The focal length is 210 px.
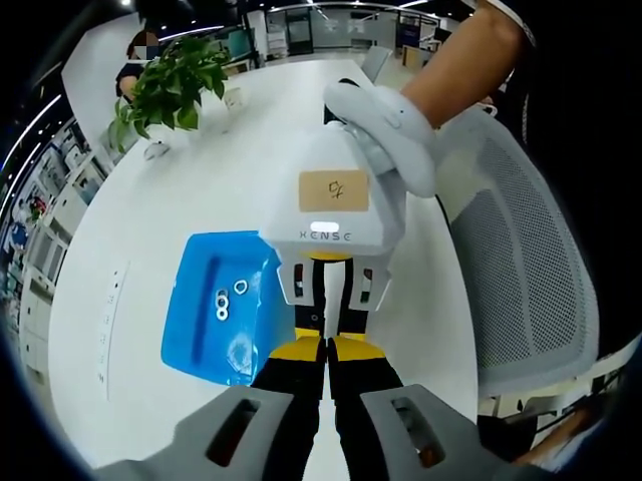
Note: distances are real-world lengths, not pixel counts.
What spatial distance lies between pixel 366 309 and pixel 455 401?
176 millimetres

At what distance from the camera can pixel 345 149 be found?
3.05 inches

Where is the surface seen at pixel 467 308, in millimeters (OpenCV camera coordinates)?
(181, 85, 217)

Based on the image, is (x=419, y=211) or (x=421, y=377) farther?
(x=419, y=211)

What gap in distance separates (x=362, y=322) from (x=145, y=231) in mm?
437

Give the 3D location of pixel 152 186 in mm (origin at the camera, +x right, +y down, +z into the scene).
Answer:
(-449, -143, 402)

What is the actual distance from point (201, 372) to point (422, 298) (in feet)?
0.85

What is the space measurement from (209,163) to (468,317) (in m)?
0.57

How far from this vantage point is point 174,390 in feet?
0.56

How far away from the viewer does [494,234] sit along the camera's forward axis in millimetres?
247

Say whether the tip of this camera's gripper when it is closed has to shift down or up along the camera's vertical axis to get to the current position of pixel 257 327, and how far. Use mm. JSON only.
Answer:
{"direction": "down", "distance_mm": 20}

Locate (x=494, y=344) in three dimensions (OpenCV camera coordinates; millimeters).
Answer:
(218, 133, 185)

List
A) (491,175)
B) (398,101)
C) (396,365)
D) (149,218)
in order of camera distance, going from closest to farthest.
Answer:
(398,101), (396,365), (491,175), (149,218)

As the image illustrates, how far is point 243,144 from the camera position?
44.5 cm

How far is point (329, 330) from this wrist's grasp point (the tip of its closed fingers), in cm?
11.2

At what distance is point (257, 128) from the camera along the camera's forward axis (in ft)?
1.60

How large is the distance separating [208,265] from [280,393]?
0.26 metres

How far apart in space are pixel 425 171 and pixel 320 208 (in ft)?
0.14

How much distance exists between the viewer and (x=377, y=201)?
0.257ft

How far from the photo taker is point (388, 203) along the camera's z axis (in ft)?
0.27

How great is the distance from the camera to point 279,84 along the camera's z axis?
747 mm

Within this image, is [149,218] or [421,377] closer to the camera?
[421,377]

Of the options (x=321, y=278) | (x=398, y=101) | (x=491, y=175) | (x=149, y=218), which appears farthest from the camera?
(x=149, y=218)

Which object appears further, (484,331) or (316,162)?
(484,331)

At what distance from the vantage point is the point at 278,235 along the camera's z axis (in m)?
0.08

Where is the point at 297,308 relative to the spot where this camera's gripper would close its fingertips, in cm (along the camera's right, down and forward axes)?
(-2.6, -0.5, 4.9)

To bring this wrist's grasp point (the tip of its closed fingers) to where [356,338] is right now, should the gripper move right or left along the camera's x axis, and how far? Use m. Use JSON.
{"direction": "right", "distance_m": 0.022}
